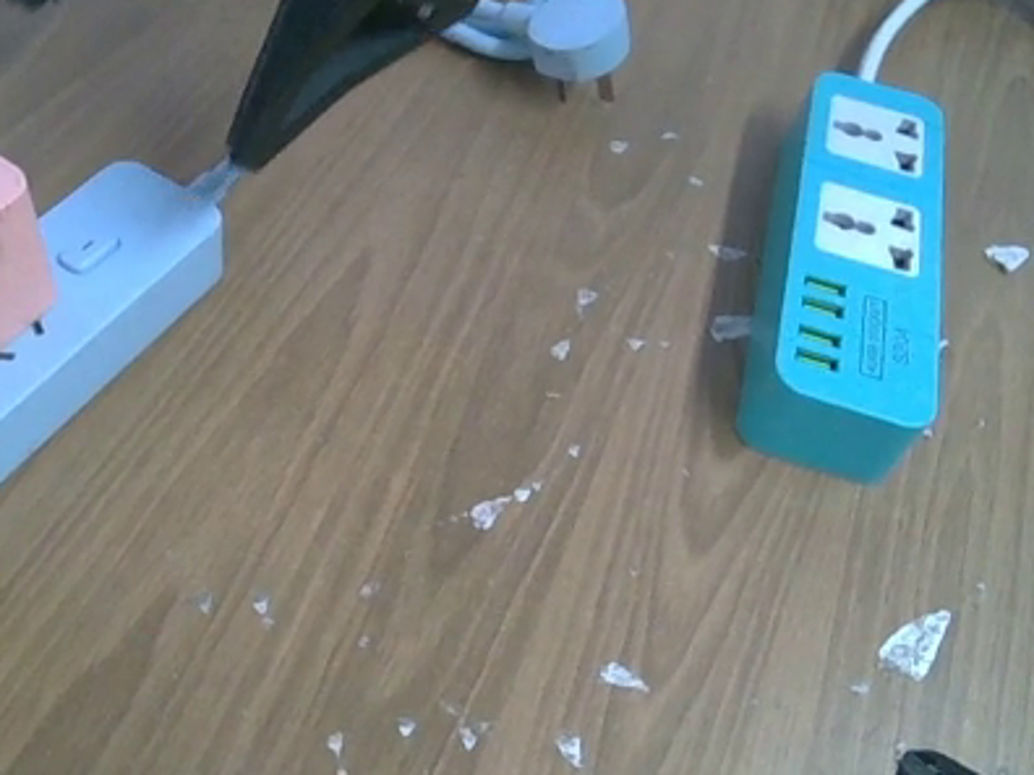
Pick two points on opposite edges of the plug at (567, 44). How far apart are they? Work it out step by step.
Real size: about 3.7 cm
Edge pixels: (531, 44), (630, 44)
Size in the image = 630 - 531 = 99 px
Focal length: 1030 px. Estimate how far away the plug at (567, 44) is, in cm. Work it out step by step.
Distance from the camera = focal length * real size / size in the image = 1030 * 3.7 / 99 = 38.5 cm
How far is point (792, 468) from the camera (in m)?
0.32
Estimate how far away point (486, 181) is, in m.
0.37
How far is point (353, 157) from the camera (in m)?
0.37
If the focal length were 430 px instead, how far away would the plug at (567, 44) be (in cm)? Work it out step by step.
Distance from the camera = focal length * real size / size in the image = 430 * 3.7 / 99 = 16.1 cm
